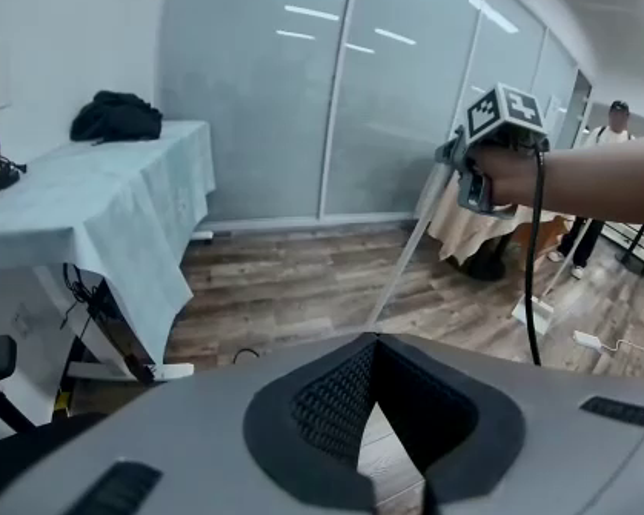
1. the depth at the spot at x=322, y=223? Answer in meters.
The depth is 1.83 metres.
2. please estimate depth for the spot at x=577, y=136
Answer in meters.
Roughly 2.02 metres from the viewpoint.
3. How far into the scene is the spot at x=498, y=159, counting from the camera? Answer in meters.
Roughly 0.21 metres.
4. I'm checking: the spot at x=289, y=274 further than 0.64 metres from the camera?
yes
